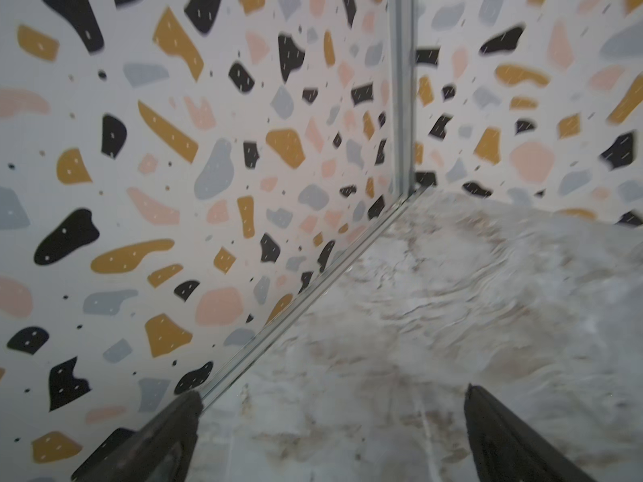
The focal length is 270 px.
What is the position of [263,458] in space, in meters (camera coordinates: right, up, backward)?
(-0.049, -0.176, -0.228)

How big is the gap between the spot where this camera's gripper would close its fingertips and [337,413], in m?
0.178

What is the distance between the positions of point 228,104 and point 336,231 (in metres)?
0.243

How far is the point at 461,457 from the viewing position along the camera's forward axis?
0.651ft

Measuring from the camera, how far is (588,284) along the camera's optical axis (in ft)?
0.944

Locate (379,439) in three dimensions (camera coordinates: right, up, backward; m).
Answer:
(0.049, -0.156, -0.219)

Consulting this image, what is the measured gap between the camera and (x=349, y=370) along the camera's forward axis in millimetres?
271

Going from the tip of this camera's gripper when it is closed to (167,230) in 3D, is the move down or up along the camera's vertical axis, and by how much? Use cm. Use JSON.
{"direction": "up", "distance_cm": 6.4}

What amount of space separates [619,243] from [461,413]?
0.302 m

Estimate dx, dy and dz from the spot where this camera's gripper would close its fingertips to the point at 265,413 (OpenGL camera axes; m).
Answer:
(-0.056, -0.101, -0.165)

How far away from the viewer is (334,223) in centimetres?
45.4

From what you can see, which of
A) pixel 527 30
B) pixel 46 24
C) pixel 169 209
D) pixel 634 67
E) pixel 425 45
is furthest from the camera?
pixel 425 45

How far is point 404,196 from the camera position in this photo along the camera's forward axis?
556 millimetres

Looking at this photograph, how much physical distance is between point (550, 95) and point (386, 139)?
231 mm

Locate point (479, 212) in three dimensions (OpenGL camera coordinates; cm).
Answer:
(25.2, 4.2, -42.4)

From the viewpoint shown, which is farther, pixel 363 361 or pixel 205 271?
pixel 205 271

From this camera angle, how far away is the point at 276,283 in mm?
394

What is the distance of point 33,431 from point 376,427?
29.9 cm

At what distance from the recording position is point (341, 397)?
25.2cm

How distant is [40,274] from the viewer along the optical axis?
0.220 m

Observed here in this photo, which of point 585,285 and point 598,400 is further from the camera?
point 585,285

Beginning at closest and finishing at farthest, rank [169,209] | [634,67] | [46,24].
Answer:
[46,24] → [169,209] → [634,67]

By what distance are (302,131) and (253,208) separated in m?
0.115

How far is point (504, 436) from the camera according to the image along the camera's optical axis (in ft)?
0.224

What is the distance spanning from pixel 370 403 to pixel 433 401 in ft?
0.184

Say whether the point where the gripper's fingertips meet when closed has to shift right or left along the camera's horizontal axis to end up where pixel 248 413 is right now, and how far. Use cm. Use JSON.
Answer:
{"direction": "left", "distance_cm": 7.4}

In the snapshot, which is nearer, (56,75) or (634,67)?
(56,75)
